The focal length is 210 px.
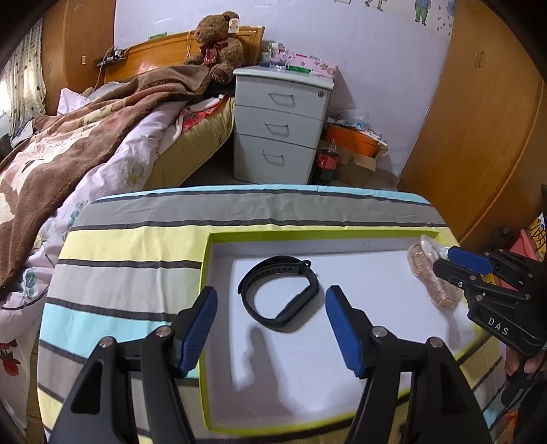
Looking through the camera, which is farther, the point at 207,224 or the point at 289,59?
the point at 289,59

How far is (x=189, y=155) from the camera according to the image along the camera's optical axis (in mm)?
664

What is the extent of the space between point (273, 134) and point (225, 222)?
0.760m

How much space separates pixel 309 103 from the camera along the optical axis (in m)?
0.703

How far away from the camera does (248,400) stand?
0.115 meters

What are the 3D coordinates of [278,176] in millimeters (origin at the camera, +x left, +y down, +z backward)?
(-38, -288, -1011)

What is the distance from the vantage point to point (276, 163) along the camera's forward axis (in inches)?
37.71

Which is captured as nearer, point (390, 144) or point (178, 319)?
point (178, 319)

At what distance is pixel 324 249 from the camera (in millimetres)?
201

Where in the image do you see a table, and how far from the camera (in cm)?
(143, 259), 17.9 cm

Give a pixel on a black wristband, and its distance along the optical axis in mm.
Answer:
[280, 293], 175 mm

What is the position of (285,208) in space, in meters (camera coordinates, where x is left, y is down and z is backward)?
(-0.018, -0.031, -0.245)

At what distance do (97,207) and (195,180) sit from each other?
33.10 inches

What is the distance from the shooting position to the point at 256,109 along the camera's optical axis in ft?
2.528

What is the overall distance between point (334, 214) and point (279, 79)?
706 mm

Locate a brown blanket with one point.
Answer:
(85, 136)

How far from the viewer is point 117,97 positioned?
2.248ft

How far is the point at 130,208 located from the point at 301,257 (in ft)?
0.697

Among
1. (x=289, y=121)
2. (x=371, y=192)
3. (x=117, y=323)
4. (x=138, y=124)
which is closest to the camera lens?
(x=117, y=323)

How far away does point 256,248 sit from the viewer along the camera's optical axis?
0.618 ft
